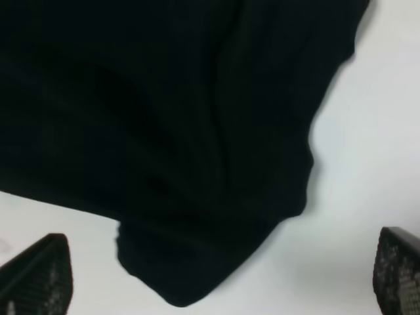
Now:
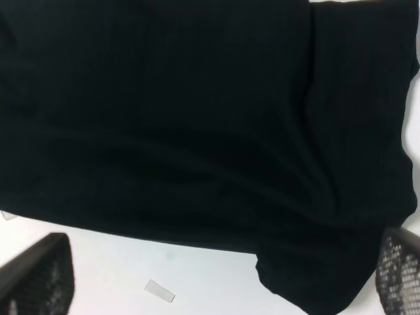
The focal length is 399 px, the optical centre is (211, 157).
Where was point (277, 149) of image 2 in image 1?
[173, 109]
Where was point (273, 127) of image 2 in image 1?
[175, 81]
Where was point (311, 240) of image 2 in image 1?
[185, 224]
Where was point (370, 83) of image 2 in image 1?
[297, 59]
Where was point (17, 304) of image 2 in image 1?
on the gripper
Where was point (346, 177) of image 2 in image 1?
[242, 161]
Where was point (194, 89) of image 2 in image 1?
out of view
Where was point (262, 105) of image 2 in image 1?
[167, 48]
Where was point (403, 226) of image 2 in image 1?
[283, 221]
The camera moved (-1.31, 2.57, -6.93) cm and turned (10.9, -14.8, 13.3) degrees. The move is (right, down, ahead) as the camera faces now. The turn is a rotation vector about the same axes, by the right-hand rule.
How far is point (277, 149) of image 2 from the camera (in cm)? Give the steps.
Same point in image 1: (173, 109)
Lens distortion: small
With the camera's turn undone = (173, 109) rotated by (-10.9, 14.8, -13.3) degrees = (275, 183)
Disparity in y = 183 − 149 = 34 px
Pixels from centre = 183 − 157 = 26 px
Depth = (focal length × move down − pixels from centre × move ahead) / disparity = (399 × 2.57 − 26 × (-6.93)) / 34 = (1025.43 − (-180.18)) / 34 = 1205.61 / 34 = 35.5 cm
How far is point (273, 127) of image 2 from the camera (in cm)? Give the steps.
Same point in image 1: (175, 81)
Lens distortion: small
With the camera's turn undone = (175, 81) rotated by (-10.9, 14.8, -13.3) degrees = (270, 156)
Disparity in y = 156 − 127 = 29 px
Pixels from centre = 156 − 157 = -1 px
Depth = (focal length × move down − pixels from centre × move ahead) / disparity = (399 × 2.57 − (-1) × (-6.93)) / 29 = (1025.43 − 6.93) / 29 = 1018.5 / 29 = 35.1 cm
